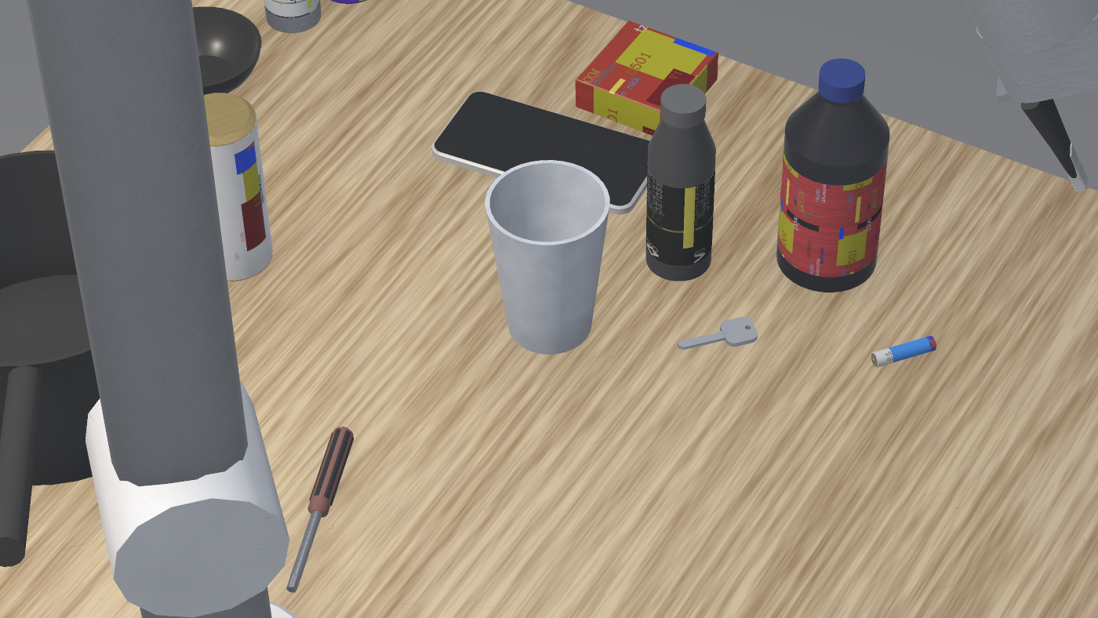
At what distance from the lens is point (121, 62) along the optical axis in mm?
1159

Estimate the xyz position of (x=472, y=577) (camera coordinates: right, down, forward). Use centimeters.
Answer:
(-4.8, 16.8, 162.6)

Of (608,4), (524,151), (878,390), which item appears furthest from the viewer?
(608,4)

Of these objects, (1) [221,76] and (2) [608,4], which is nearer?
(1) [221,76]

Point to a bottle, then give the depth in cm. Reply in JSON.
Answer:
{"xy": [833, 183], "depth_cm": 172.7}

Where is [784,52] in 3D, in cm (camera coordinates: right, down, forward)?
(30.4, -33.1, 335.8)

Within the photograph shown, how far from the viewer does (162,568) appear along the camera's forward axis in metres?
1.378

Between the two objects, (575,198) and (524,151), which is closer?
(575,198)

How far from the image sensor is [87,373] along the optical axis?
1.622 meters

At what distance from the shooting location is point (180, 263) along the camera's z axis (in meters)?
1.255

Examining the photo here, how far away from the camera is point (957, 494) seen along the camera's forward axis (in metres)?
1.669

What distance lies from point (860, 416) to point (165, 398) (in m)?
0.568

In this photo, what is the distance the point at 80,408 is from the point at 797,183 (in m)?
0.495

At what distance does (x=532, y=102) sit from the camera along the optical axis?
6.381 ft

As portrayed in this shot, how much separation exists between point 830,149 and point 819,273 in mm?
109

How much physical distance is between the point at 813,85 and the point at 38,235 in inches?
66.45

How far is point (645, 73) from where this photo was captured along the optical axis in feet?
6.312

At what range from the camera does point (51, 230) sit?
1787mm
